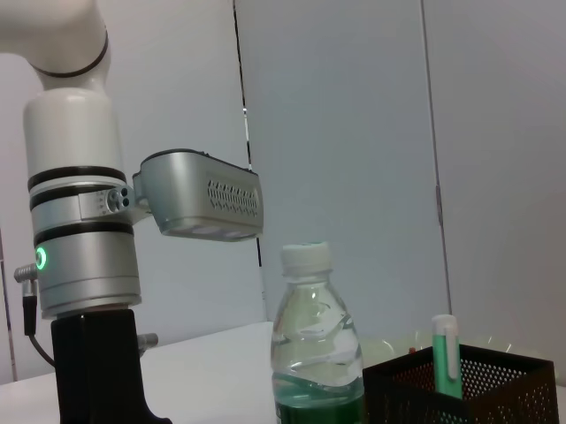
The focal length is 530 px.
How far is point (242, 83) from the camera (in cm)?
96.0
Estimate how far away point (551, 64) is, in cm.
52.0
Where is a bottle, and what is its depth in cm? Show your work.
Pixel: (309, 352)
Edges: (272, 337), (356, 332)
Size in the image = √((356 − 272)² + (337 − 332)²) = 84 px
Real size ≈ 5.4 cm
Depth = focal length × real size ÷ size in the image = 530 × 5.4 ÷ 84 = 34.1 cm
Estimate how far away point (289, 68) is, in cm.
84.8
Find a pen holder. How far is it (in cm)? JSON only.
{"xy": [464, 389], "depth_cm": 32.6}
